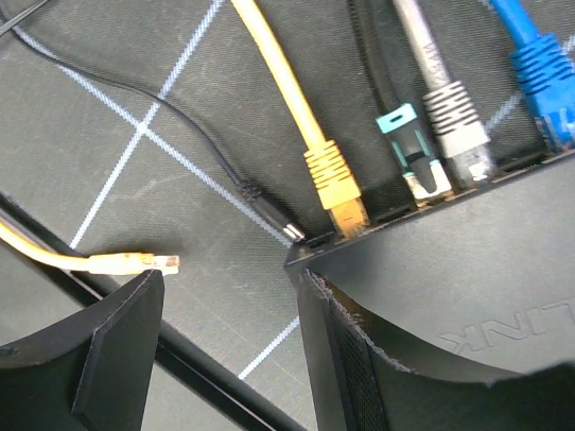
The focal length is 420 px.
1. Turn this photo upside down. Is the gripper then to the right or left of the switch port at (383, 218)?
right
2. Which direction in the camera image, left or right, would you advise sending the gripper so it ends up farther from the switch port at (383, 218)?
left
